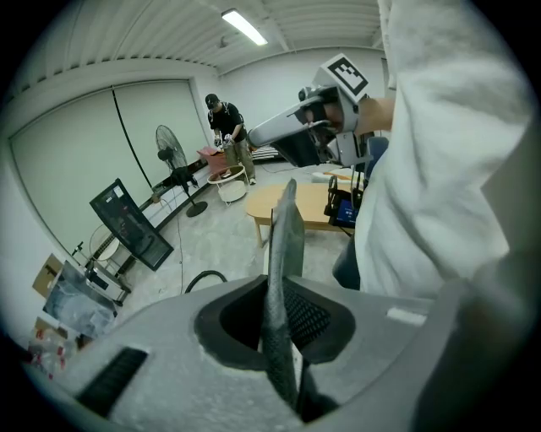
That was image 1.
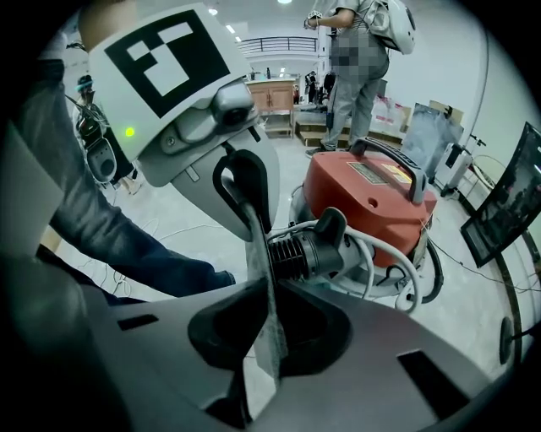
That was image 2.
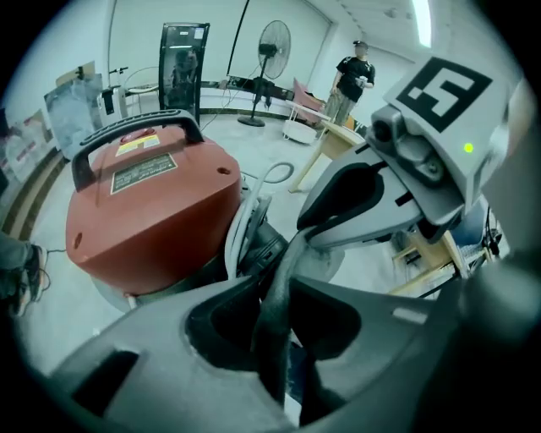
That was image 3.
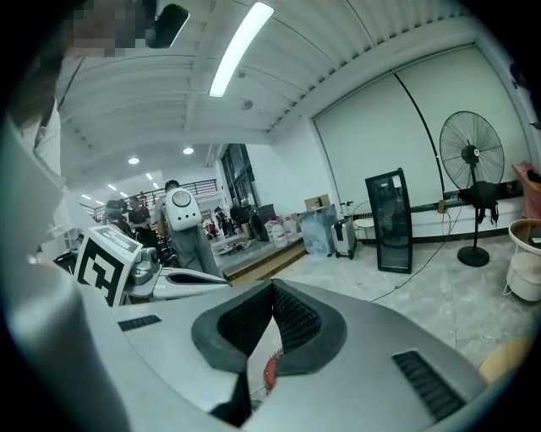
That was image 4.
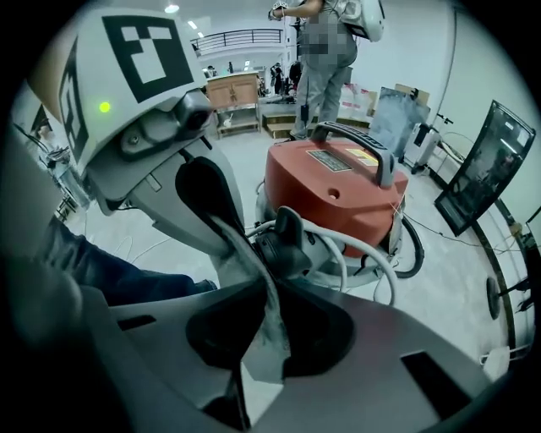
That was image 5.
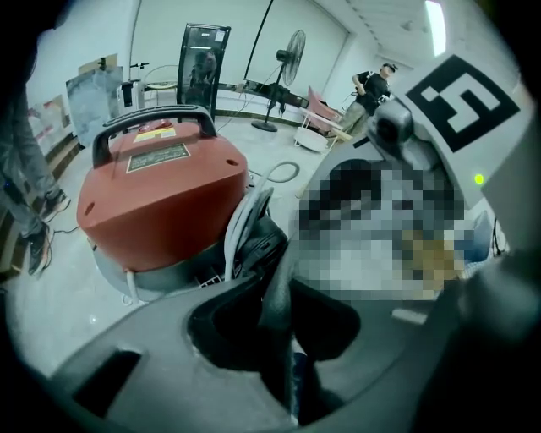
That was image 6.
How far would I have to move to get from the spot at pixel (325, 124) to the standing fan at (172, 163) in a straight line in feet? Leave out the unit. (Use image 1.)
7.2
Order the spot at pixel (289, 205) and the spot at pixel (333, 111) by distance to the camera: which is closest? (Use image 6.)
spot at pixel (289, 205)
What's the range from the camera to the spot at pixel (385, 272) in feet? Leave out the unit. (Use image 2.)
0.4
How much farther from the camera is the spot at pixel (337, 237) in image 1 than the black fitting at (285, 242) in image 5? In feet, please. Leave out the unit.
3.3
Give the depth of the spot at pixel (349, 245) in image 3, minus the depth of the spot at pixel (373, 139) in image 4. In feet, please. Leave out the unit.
-4.8
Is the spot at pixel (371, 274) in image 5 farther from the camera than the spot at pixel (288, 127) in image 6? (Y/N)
N.
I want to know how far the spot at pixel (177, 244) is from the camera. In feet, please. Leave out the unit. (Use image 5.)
1.8
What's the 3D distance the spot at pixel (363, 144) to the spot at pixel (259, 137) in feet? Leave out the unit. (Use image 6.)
5.1
